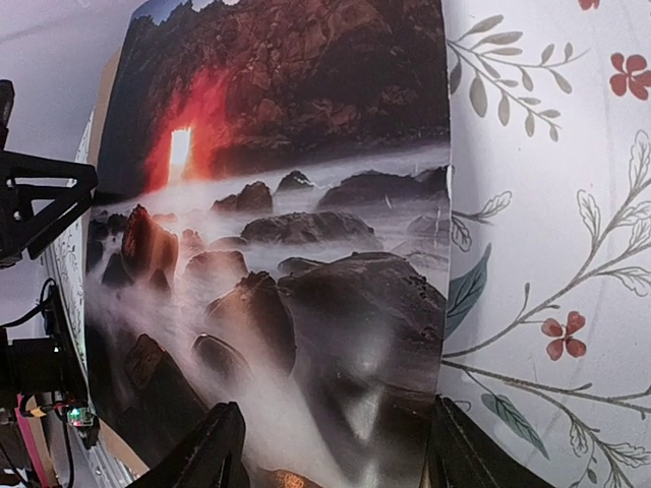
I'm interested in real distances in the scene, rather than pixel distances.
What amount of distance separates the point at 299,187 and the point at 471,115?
65mm

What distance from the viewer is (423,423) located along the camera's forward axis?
0.303 ft

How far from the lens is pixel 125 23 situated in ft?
0.977

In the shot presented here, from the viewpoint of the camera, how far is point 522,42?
8.5cm

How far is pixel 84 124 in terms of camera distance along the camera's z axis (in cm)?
33.4

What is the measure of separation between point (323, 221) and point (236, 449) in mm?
79

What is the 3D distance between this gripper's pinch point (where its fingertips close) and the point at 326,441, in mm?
26

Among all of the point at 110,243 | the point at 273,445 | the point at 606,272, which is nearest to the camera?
the point at 606,272

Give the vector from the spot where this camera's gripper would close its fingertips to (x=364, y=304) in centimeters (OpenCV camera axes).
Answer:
(1.0, -3.3, 1.4)

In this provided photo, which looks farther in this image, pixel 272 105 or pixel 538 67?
pixel 272 105

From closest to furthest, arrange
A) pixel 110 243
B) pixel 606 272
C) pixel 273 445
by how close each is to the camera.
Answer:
pixel 606 272 → pixel 273 445 → pixel 110 243

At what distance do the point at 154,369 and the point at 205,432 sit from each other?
13.3cm

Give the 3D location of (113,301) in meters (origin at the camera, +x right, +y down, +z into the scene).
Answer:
(-0.155, 0.043, 0.216)

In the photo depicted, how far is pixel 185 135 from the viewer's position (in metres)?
0.175

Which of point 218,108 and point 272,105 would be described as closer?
point 272,105

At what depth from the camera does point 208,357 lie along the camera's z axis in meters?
0.151

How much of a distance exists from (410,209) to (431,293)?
2.5cm

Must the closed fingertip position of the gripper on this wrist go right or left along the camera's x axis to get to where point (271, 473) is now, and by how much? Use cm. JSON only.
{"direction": "left", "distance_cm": 2.5}

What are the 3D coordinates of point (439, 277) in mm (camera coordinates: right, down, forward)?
(32, 10, 95)

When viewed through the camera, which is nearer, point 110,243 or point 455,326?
point 455,326

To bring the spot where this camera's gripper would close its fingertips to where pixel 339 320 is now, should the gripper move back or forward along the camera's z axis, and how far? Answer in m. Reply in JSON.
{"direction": "forward", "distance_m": 0.019}

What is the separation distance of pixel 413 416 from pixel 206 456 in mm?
61

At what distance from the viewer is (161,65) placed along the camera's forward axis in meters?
0.206

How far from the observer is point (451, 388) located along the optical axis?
9.3 cm

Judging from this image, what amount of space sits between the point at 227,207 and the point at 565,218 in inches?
5.10

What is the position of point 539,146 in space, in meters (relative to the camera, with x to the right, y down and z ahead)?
(0.060, -0.027, 0.084)

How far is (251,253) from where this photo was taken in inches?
5.42
